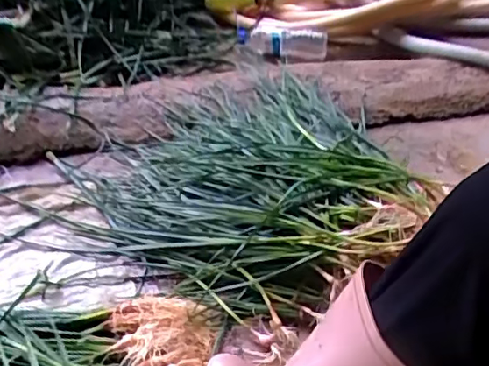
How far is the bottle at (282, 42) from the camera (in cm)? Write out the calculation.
Opposite edges: (238, 41), (327, 46)
Actual size ~ 20.2 cm
Size in the image = sqrt((327 - 238)**2 + (46 - 41)**2) = 89 px
Focal length ~ 580 px
Distance from the camera = focal length * actual size / size in the image = 580 * 20.2 / 89 = 131.6 cm
